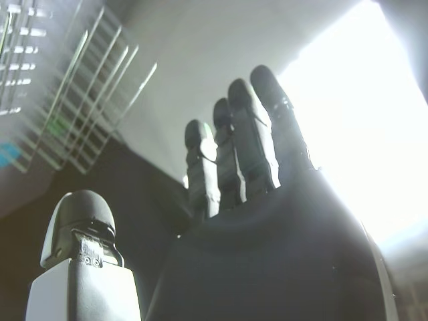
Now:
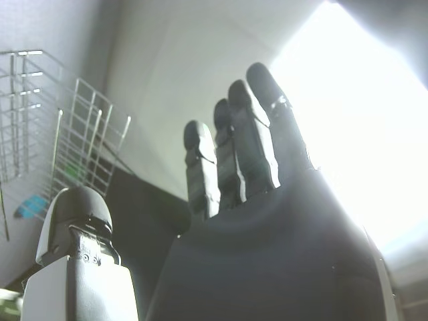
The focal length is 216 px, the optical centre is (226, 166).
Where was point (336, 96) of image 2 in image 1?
[353, 97]
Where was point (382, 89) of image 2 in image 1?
[395, 99]
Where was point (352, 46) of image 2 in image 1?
[379, 51]
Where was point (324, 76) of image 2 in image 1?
[346, 75]
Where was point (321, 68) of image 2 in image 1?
[345, 66]
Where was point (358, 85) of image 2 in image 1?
[375, 90]
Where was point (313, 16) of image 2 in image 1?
[351, 13]
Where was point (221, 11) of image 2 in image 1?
out of view
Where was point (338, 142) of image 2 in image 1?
[342, 144]
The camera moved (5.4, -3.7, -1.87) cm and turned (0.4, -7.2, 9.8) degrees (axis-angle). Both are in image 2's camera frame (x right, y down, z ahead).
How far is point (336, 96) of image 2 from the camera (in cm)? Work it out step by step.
Match in image 1: (353, 97)
Lens distortion: small
Corrected for the turn = (353, 97) rotated by (-0.4, 7.2, -9.8) degrees = (377, 68)
Parallax in x = 377 - 336 = 41 px
Pixels from centre = 377 - 226 = 151 px
Depth = (focal length * move right - pixels from centre * move ahead) / parallax = (216 * 5.4 - 151 * (-1.87)) / 41 = (1166.4 - (-282.37)) / 41 = 1448.77 / 41 = 35.3 cm
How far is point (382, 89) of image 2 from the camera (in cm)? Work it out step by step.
Match in image 1: (395, 99)
Lens distortion: small
Corrected for the turn = (395, 99) rotated by (-0.4, 7.2, -9.8) degrees = (427, 60)
Parallax in x = 427 - 382 = 45 px
Pixels from centre = 427 - 226 = 201 px
Depth = (focal length * move right - pixels from centre * move ahead) / parallax = (216 * 5.4 - 201 * (-1.87)) / 45 = (1166.4 - (-375.87)) / 45 = 1542.27 / 45 = 34.3 cm
